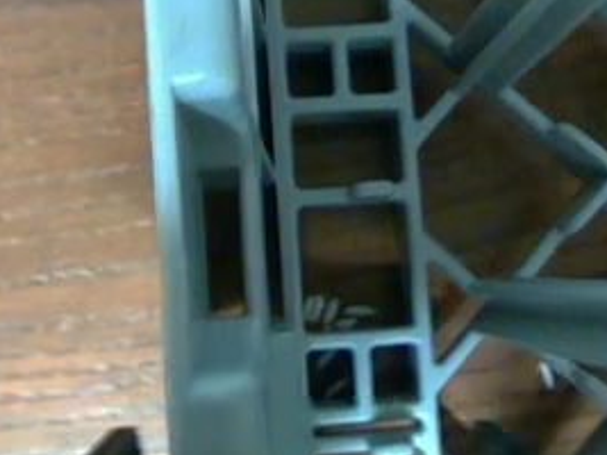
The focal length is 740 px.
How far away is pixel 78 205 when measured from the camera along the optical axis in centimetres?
17.3

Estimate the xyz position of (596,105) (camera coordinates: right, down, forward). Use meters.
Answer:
(0.072, -0.030, 0.178)

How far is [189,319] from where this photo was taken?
80 millimetres

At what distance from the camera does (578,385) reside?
6.65 inches

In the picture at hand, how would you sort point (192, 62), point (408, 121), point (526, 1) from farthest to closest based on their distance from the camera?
1. point (408, 121)
2. point (526, 1)
3. point (192, 62)

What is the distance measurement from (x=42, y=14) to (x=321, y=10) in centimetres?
6.7

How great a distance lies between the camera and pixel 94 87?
0.572 feet

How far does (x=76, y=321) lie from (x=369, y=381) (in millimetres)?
69

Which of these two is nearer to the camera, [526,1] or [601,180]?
[526,1]

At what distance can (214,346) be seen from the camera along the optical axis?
3.18 inches

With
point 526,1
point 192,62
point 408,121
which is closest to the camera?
point 192,62

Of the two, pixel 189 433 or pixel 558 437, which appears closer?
pixel 189 433

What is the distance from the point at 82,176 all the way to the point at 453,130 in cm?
8.9

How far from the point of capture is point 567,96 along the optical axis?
0.178 m

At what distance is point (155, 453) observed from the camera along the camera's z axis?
0.558ft

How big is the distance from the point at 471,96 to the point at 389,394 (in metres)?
0.073

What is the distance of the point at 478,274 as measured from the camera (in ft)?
0.574

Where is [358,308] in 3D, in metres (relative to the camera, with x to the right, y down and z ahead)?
(0.013, 0.019, 0.172)

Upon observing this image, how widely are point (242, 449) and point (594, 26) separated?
147 mm

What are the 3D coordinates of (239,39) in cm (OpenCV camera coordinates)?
(-0.7, -2.0, 7.8)

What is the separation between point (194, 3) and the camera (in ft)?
0.254

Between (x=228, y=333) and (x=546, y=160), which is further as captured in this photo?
(x=546, y=160)
